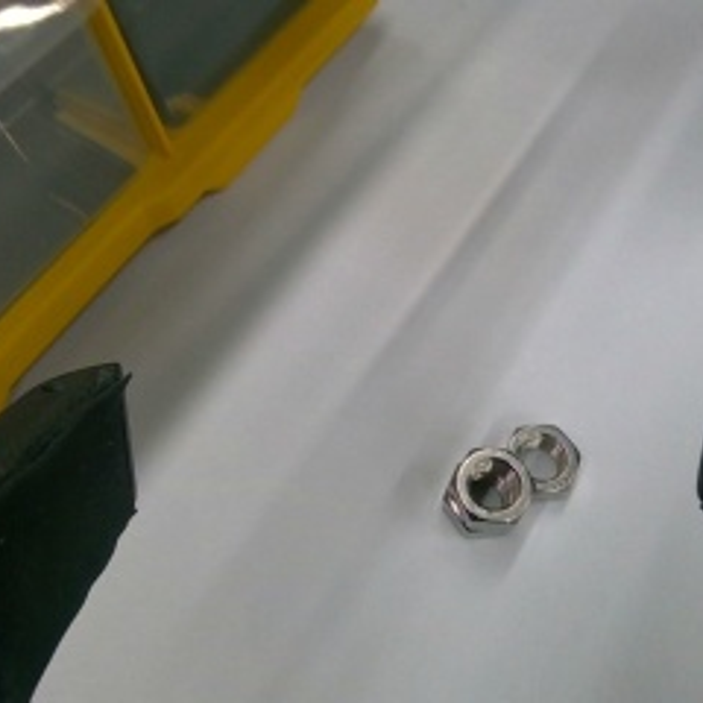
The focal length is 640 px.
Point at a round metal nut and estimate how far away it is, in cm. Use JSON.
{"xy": [484, 502], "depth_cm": 18.5}
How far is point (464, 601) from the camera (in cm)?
18.3
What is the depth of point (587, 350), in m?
0.21
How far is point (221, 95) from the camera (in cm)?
24.8
